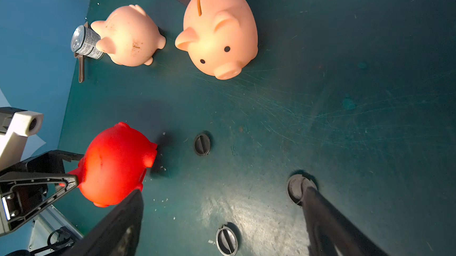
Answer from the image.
**Turn the picture upside down. Is the pink pig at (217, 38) now to the left or right of the red piggy bank?**
left

**Seen from in front of a backlit sign showing this photo, does the red piggy bank appear to the right or left of the pink pig?**
left

